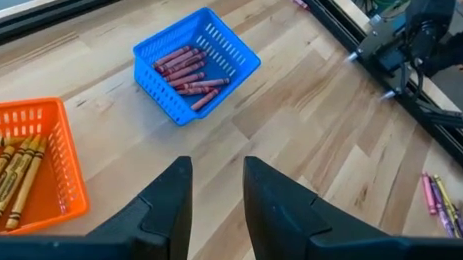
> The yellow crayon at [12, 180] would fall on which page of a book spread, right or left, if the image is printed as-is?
left
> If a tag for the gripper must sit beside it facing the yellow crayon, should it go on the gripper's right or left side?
left
